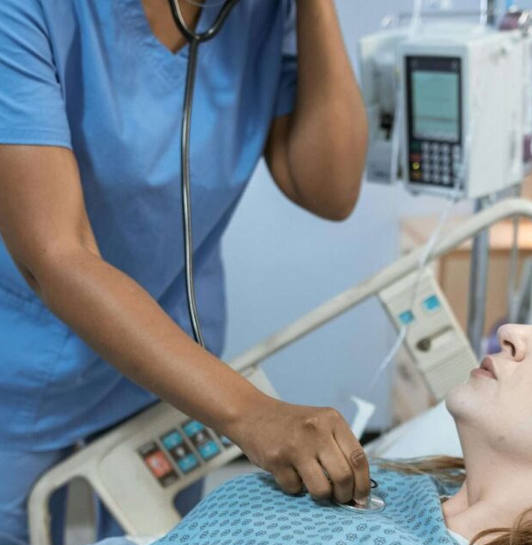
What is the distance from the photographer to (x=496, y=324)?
2058 millimetres

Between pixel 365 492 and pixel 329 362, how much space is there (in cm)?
176

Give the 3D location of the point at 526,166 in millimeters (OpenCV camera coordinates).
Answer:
(451, -182, 1385)

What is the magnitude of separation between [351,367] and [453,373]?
130 cm

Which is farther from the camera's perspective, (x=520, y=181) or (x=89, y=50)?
(x=520, y=181)

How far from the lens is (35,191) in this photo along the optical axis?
3.15 ft

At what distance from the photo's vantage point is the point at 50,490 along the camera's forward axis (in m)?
1.30

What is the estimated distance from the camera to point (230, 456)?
131 centimetres

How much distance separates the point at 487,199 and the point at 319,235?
1.08 meters

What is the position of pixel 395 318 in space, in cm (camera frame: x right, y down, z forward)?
(21, 8, 135)

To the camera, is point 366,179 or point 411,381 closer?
point 366,179

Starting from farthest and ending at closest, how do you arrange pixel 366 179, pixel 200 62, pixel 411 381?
pixel 411 381, pixel 366 179, pixel 200 62

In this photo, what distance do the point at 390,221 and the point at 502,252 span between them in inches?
17.6

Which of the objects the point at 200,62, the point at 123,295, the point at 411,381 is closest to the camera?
the point at 123,295

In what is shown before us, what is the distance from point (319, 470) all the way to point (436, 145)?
2.25ft

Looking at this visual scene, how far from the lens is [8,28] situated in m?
0.96

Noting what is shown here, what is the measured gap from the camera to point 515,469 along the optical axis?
980 mm

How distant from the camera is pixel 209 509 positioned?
3.43 feet

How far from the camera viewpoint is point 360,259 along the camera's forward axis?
254 centimetres

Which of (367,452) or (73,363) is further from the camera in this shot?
(367,452)

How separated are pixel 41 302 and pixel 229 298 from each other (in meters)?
1.34

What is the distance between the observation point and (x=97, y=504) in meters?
1.52

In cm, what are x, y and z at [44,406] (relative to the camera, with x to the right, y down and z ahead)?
(-33, 20, 129)
